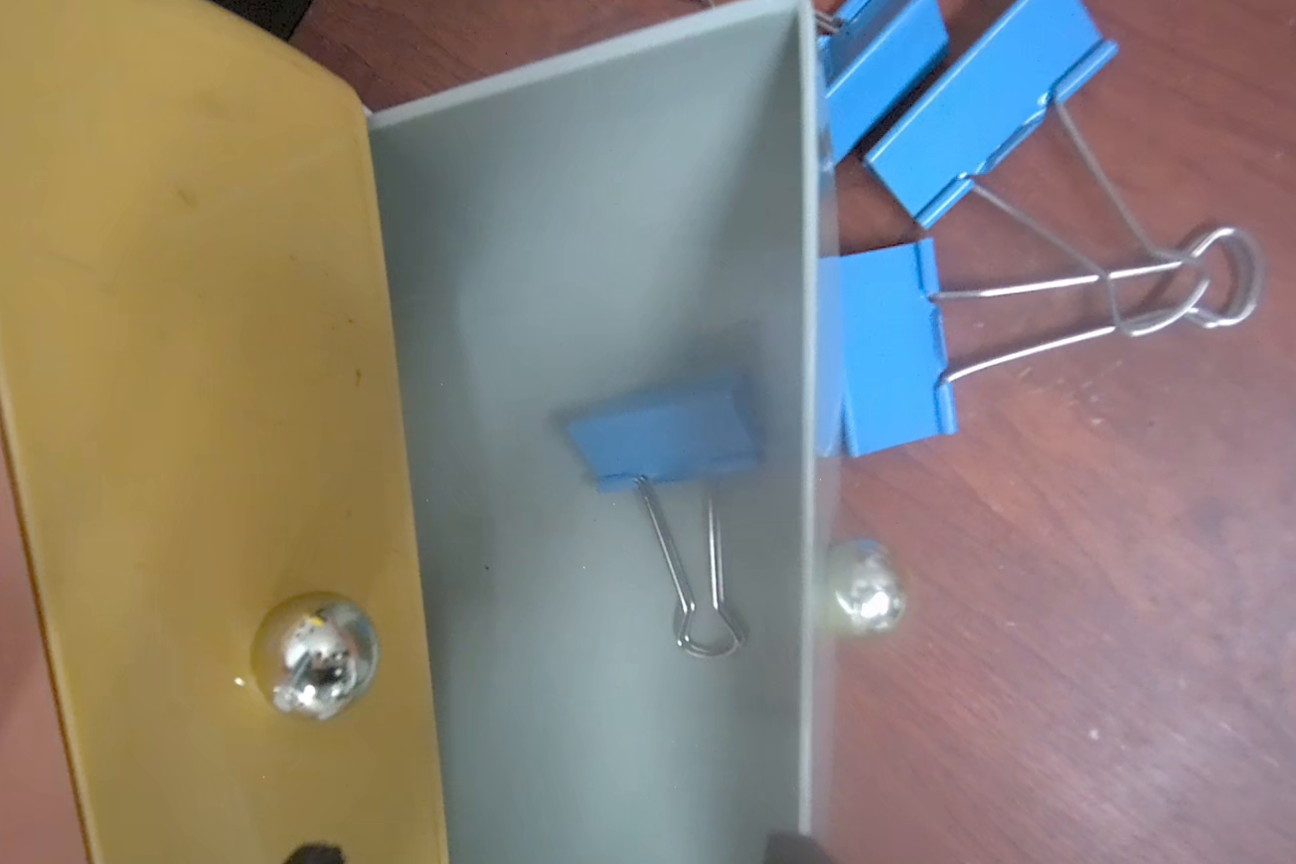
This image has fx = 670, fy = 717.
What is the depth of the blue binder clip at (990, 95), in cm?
16.4
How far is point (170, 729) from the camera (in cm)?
11.0
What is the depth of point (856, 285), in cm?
18.9
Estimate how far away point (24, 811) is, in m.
0.094
